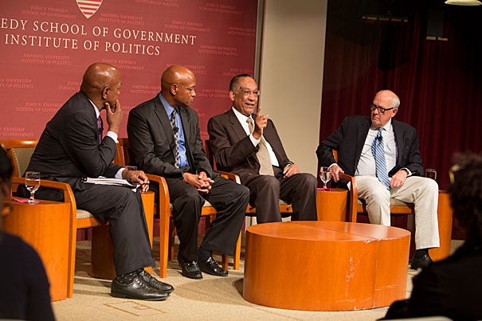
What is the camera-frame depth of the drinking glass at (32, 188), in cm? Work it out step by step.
Edge pixels: (32, 171), (32, 202)
True size parallel to the image plane: about 16.7 cm
Apparent size = 202 - 171 = 31 px
Focal length: about 820 px
Depth = focal length * true size / apparent size = 820 * 16.7 / 31 = 441.7 cm
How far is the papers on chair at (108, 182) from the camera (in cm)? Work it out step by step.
Edge pixels: (86, 177), (139, 187)
True size parallel to the image plane: about 30.7 cm
Apparent size = sqrt((139 - 86)^2 + (187 - 177)^2) = 54 px
Depth = focal length * true size / apparent size = 820 * 30.7 / 54 = 466.2 cm
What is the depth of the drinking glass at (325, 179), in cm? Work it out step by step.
Edge pixels: (325, 166), (324, 190)
True size parallel to the image plane: about 16.6 cm
Apparent size = sqrt((325 - 324)^2 + (190 - 166)^2) = 24 px
Depth = focal length * true size / apparent size = 820 * 16.6 / 24 = 567.2 cm
